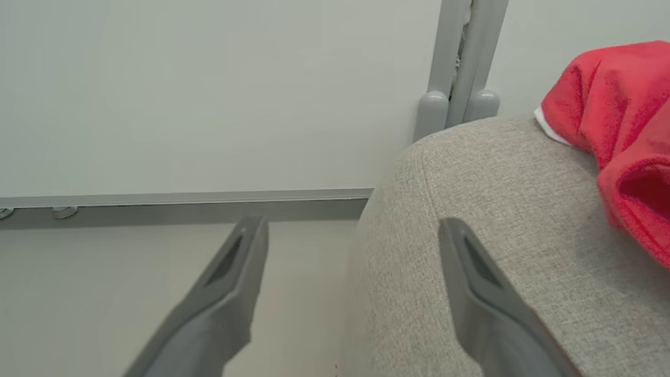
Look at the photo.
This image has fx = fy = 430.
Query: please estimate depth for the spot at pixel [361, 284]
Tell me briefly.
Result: Estimated at 28.4 centimeters.
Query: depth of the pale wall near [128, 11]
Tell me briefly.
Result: Depth: 47.7 centimeters.
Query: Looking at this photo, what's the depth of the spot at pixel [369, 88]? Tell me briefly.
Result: About 55.7 centimeters.
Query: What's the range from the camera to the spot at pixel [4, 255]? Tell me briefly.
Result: 63.0 centimeters from the camera.
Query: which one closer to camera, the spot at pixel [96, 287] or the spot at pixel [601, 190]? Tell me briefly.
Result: The closer one is the spot at pixel [601, 190].
